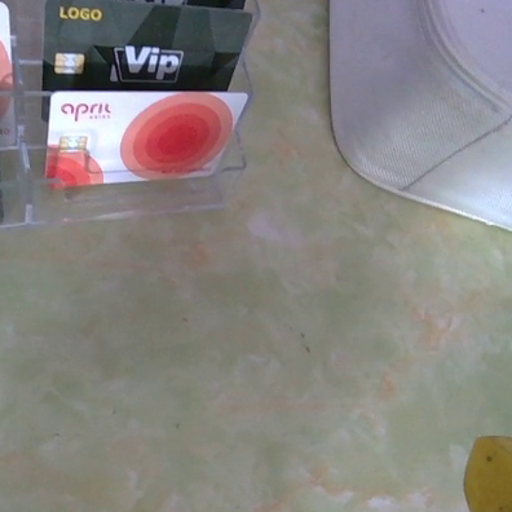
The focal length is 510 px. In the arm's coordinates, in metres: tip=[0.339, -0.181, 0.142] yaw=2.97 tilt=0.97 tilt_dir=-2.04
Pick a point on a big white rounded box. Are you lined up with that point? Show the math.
Big white rounded box: at (491, 91)
Where the gripper would land if lowered vertically: (88, 456)
Gap right in the picture ~ 0.154 m
Gap up in the picture ~ 0.163 m
Picture right, in the arm's axes = (cos(yaw), sin(yaw)) = (cos(2.97), sin(2.97)) = (-0.985, 0.171)
Picture up, in the arm's axes = (-sin(yaw), cos(yaw)) = (-0.171, -0.985)
Move = gap right * picture right + gap up * picture up = 0.154 * (-0.985, 0.171) + 0.163 * (-0.171, -0.985) = (-0.180, -0.134) m
New position = tip + move = (0.339, -0.181) + (-0.180, -0.134) = (0.159, -0.315) m
Length of the move = sqrt((-0.180)**2 + (-0.134)**2) = 0.224 m
Lined up (within 0.02 m)? 0.224 >= 0.02, so no
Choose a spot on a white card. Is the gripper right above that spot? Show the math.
White card: at (149, 136)
Where the gripper would land if lowered vertically: (88, 456)
Gap right in the picture ~ 0.007 m
Gap up in the picture ~ 0.132 m
Picture right, in the arm's axes = (cos(yaw), sin(yaw)) = (cos(2.97), sin(2.97)) = (-0.985, 0.171)
Picture up, in the arm's axes = (-sin(yaw), cos(yaw)) = (-0.171, -0.985)
Move = gap right * picture right + gap up * picture up = 0.007 * (-0.985, 0.171) + 0.132 * (-0.171, -0.985) = (-0.029, -0.129) m
New position = tip + move = (0.339, -0.181) + (-0.029, -0.129) = (0.310, -0.310) m
Length of the move = sqrt((-0.029)**2 + (-0.129)**2) = 0.132 m
Lined up (within 0.02 m)? 0.132 >= 0.02, so no
